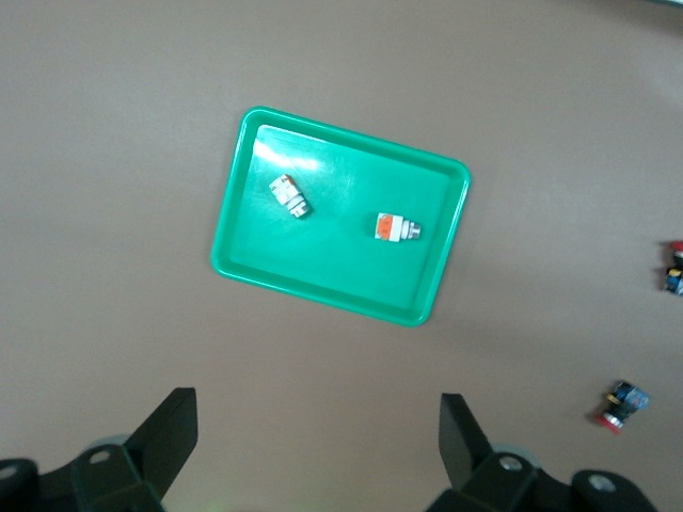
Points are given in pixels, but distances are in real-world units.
Measured point to point, the point at (263, 21) and the point at (626, 301) are 68.7 centimetres apart.
The distance of the point at (587, 140) from the point at (626, 404) is about 41.1 centimetres.
From where the picture was taken, the point at (337, 257) is about 63.4 centimetres away.
The depth at the point at (209, 469) is 69.6 centimetres.
The point at (587, 140) is at a depth of 59.9 centimetres.
The point at (626, 404) has a depth from the camera of 63.8 centimetres.
